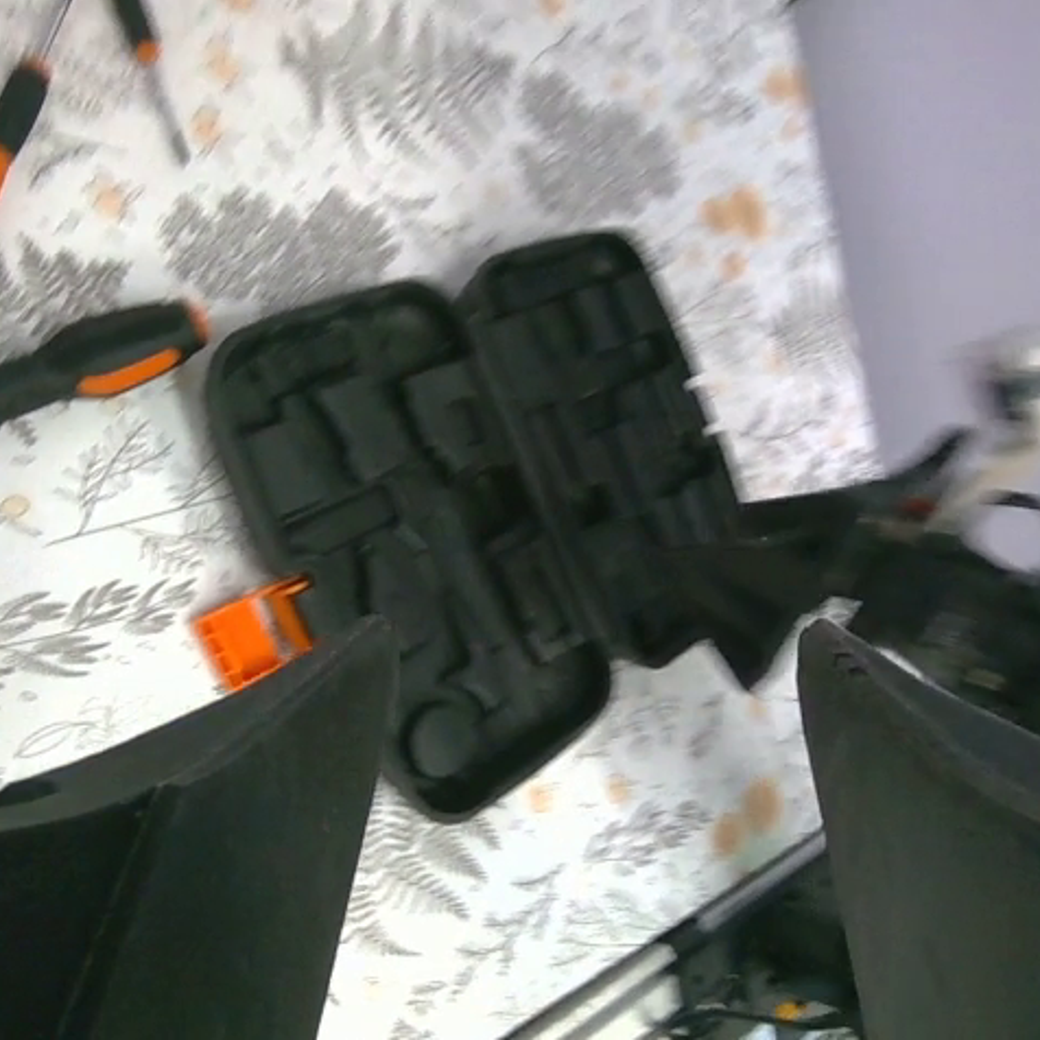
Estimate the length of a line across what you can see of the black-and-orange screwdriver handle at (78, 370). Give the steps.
Physical size ≈ 2.8 cm
Edge pixels: (65, 327), (86, 396)
Size in the image = √((86 - 65)² + (396 - 327)²) = 72 px
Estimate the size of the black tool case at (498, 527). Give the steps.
Physical size ≈ 25.3 cm
Edge pixels: (403, 282), (578, 730)
Size in the image = √((578 - 403)² + (730 - 282)²) = 481 px
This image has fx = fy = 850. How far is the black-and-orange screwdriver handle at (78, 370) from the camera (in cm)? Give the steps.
Distance = focal length · physical size / size in the image = 850 · 2.8 / 72 = 33.1 cm
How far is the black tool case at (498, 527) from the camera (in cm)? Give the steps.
Distance = focal length · physical size / size in the image = 850 · 25.3 / 481 = 44.7 cm
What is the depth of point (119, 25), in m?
0.38
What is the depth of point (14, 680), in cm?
32.3
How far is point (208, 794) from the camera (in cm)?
8.0
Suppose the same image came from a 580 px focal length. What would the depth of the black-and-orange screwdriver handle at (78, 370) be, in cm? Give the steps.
Distance = focal length · physical size / size in the image = 580 · 2.8 / 72 = 22.6 cm
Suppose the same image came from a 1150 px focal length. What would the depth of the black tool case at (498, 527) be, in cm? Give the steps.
Distance = focal length · physical size / size in the image = 1150 · 25.3 / 481 = 60.5 cm
